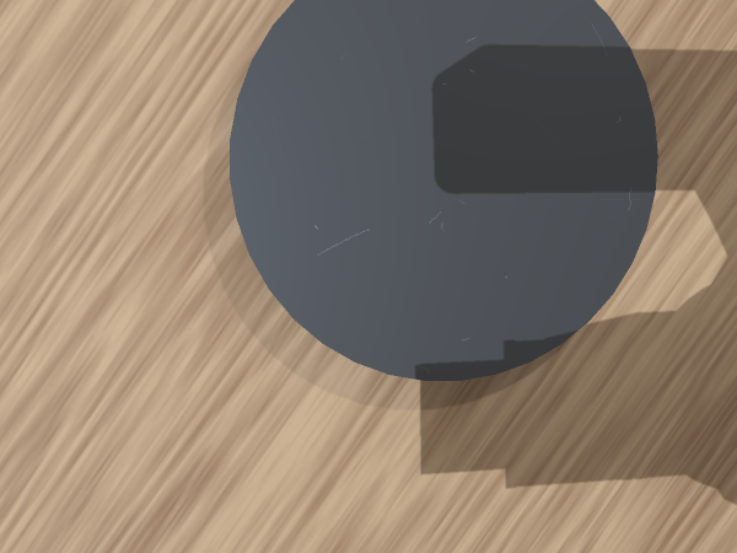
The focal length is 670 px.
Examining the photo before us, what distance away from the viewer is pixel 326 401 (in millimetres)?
150

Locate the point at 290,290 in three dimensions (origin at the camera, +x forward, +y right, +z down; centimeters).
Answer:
(14.2, -1.6, 0.3)

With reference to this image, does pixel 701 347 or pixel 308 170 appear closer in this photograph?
pixel 308 170

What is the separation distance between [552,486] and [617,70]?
9.6 centimetres

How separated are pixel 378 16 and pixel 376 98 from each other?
0.054ft

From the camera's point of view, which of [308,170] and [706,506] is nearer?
[308,170]

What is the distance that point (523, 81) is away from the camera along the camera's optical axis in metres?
0.14

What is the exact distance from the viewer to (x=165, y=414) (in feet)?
0.48

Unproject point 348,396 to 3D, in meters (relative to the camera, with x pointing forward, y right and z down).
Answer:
(0.150, -0.005, 0.027)

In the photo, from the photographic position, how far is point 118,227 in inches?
5.51

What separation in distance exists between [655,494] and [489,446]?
0.145ft

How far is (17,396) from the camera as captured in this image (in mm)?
141

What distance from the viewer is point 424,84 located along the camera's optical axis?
14.1cm

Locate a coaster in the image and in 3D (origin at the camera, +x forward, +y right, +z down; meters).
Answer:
[444, 171], at (0.144, 0.016, -0.022)

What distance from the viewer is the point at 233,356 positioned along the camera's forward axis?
146mm

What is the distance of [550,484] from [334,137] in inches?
3.73

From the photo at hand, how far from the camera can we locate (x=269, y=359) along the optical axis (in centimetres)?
14.7
